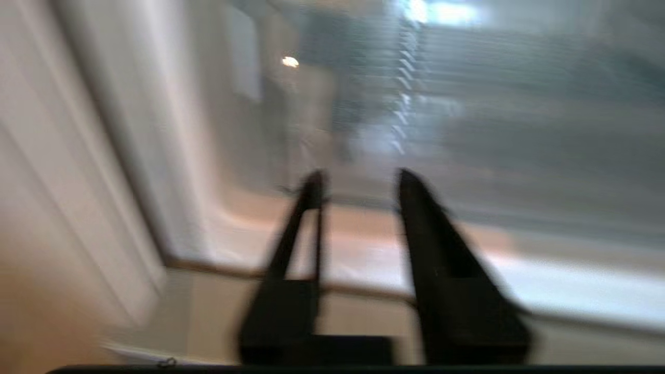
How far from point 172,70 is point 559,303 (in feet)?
0.968

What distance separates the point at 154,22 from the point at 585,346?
0.323 m

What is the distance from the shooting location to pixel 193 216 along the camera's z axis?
0.239 meters

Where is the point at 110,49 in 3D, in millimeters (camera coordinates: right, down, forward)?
(-116, -71, 171)

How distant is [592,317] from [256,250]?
24.7cm

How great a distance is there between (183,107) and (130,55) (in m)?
0.035

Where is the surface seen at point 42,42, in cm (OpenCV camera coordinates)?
(-16.6, -8.3, 18.8)

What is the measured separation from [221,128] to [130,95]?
5.1 cm

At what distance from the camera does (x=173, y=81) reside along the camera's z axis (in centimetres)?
18.3

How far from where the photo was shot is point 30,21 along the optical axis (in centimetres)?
18.3

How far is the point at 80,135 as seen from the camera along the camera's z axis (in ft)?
0.749

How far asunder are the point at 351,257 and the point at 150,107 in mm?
159

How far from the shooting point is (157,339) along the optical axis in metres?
0.207

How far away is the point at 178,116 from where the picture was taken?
19.6cm

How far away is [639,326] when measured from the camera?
0.768 ft

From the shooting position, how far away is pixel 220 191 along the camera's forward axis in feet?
0.751

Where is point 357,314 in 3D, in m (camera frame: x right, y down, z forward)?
(0.016, 0.089, 0.234)

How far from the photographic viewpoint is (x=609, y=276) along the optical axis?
0.229m
